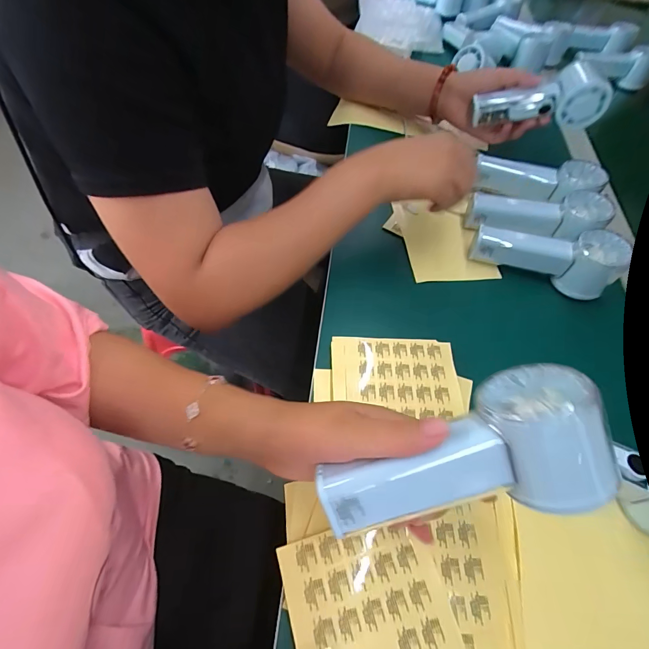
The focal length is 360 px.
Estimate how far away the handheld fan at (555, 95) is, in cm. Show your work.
Opposite edges: (473, 96), (613, 95)
Physical size: about 18.0 cm
Apparent size = sqrt((613 - 473)^2 + (96 - 95)^2) = 140 px
Depth = focal length * physical size / apparent size = 360 * 18.0 / 140 = 46.3 cm
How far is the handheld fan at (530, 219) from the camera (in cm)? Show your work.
Opposite edges: (464, 216), (614, 215)
Physical size: about 17.6 cm
Apparent size = sqrt((614 - 464)^2 + (216 - 215)^2) = 150 px
Depth = focal length * physical size / apparent size = 360 * 17.6 / 150 = 42.2 cm
